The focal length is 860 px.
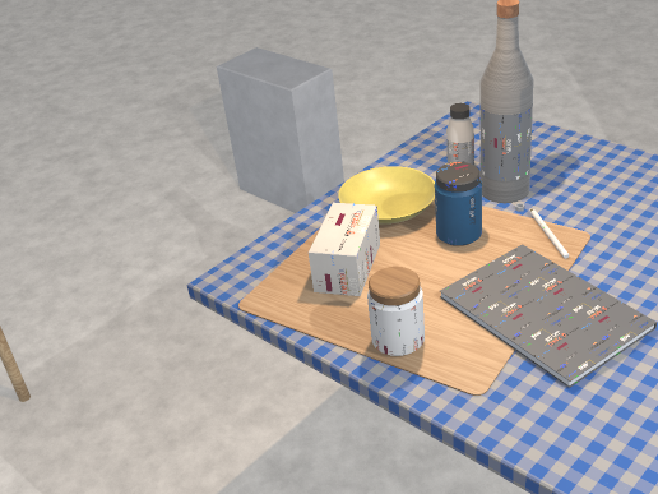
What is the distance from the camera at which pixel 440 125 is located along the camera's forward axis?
153.1 centimetres

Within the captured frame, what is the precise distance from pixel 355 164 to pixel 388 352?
6.357 feet

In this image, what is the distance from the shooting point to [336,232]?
1.161 meters

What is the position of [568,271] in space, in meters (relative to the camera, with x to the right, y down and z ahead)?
(0.319, 0.032, 1.133)

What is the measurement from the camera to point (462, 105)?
1.316 metres

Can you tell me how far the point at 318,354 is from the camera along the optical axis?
107.2cm

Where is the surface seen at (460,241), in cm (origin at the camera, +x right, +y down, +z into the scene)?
(18.8, -0.7, 121.2)

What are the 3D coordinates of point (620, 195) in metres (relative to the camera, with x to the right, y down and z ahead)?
(0.443, -0.077, 1.289)

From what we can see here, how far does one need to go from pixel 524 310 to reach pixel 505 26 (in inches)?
15.50

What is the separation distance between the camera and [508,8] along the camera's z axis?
115.3 cm

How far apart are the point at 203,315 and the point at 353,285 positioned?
1.267 m

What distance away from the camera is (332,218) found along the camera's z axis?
119.1cm

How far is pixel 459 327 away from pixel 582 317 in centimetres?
15.2

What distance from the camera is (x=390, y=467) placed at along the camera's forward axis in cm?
185.0

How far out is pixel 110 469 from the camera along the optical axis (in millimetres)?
1935

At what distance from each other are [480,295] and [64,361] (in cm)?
146.4

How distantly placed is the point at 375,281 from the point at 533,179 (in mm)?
453

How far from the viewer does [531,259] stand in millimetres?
1162
